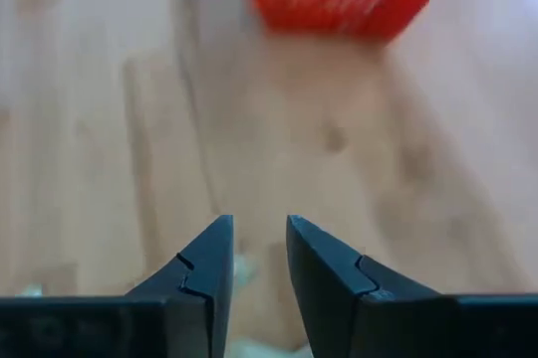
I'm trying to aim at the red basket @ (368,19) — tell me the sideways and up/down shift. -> right by 7 cm; up by 8 cm
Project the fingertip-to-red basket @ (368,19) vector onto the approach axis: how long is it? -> about 12 cm
